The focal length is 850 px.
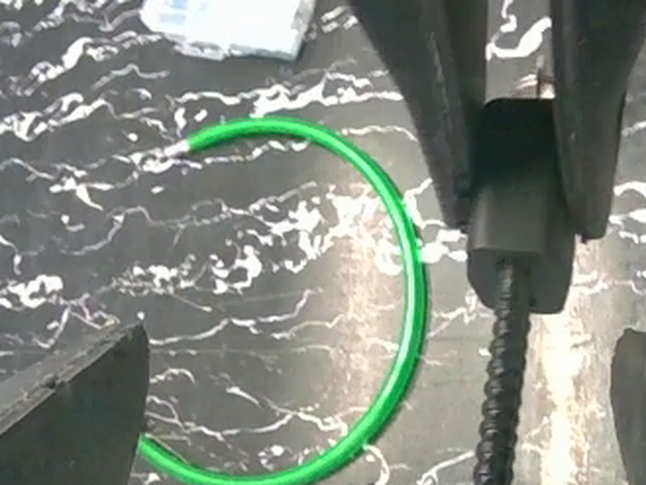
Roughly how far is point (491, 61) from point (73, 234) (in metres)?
0.372

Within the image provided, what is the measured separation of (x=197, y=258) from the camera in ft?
2.160

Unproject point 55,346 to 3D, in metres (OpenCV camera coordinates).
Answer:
(-0.214, 0.084, 0.701)

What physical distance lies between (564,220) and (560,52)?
0.129 ft

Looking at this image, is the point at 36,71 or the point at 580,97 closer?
the point at 580,97

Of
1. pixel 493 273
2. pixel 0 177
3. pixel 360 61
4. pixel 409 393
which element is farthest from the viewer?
pixel 0 177

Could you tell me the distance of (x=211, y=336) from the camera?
63.4 centimetres

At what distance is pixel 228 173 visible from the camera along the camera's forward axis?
2.184 ft

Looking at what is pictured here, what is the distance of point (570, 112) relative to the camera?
125mm

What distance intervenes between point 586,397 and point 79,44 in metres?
0.545

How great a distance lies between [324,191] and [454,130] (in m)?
0.486

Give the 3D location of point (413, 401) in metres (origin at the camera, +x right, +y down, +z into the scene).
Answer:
(0.059, 0.103, 0.548)

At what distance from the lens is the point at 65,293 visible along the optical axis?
0.711 metres

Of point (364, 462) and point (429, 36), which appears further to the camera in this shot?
point (364, 462)

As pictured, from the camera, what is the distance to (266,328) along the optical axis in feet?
2.014

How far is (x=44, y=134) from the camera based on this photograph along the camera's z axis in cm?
77.3

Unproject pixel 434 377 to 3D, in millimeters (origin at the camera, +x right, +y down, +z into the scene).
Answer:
(73, 87, 546)

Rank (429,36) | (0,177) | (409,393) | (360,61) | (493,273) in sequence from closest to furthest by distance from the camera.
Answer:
(429,36) < (493,273) < (409,393) < (360,61) < (0,177)

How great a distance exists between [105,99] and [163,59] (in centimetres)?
6.6

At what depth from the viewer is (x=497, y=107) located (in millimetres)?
150

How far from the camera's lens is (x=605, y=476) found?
0.482 m

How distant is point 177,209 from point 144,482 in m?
0.208
